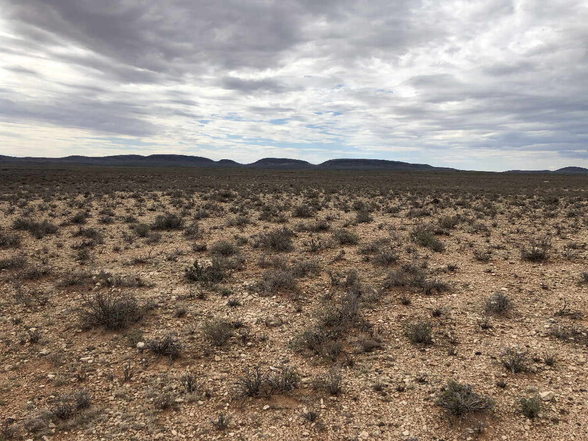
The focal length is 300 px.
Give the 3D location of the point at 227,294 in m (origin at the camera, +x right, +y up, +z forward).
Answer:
(-1.56, -1.72, 7.13)

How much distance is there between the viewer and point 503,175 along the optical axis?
7962 cm

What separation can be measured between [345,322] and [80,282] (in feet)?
20.7

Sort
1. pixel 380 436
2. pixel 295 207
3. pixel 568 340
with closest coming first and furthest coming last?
pixel 380 436, pixel 568 340, pixel 295 207

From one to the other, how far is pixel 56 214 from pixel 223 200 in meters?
9.86

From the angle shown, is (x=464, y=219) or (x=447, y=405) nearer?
(x=447, y=405)

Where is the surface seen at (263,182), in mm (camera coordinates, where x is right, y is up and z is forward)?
(-4357, 5403, 43375)

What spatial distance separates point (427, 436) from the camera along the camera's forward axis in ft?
11.9

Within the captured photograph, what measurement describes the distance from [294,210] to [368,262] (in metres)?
9.05

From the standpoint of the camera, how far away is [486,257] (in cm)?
921

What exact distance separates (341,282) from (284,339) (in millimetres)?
2670

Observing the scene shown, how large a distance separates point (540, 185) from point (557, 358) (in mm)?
46780

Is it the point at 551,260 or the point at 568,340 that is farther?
the point at 551,260

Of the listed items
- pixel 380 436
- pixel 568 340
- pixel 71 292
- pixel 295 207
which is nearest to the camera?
pixel 380 436

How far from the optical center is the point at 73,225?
1305 cm

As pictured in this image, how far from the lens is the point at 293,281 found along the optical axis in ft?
24.9

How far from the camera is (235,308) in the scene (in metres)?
6.58

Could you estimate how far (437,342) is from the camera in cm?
539

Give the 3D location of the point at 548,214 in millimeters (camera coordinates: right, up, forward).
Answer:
(13340, 321, 15977)

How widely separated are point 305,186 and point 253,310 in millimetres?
30795

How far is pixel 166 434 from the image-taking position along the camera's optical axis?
3670mm

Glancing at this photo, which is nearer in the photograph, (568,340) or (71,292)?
(568,340)

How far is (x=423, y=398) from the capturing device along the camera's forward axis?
4.18 metres
